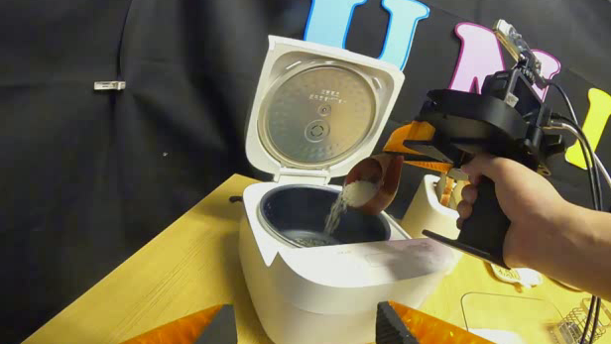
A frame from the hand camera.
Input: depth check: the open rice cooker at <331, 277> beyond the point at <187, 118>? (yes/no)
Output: No.
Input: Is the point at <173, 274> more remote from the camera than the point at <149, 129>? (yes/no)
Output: No.
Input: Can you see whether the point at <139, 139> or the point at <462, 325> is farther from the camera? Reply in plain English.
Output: The more distant is the point at <139, 139>.
